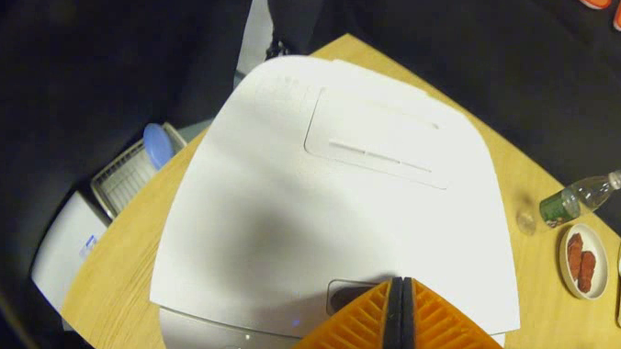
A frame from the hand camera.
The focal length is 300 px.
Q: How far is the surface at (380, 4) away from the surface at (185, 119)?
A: roughly 89.2 cm
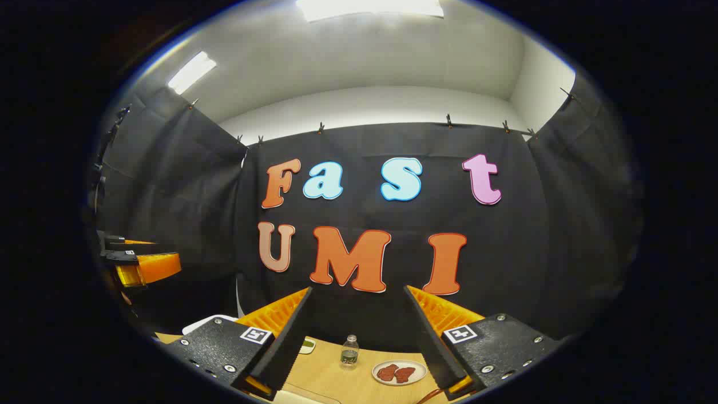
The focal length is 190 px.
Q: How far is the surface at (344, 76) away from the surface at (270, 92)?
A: roughly 79.6 cm
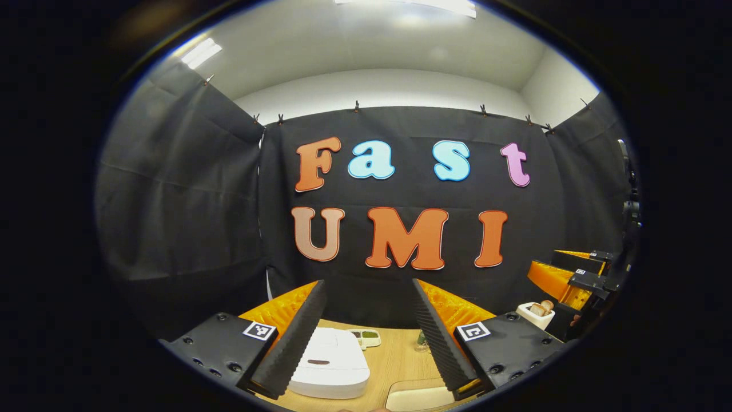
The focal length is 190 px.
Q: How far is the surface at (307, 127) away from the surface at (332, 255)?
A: roughly 94.6 cm
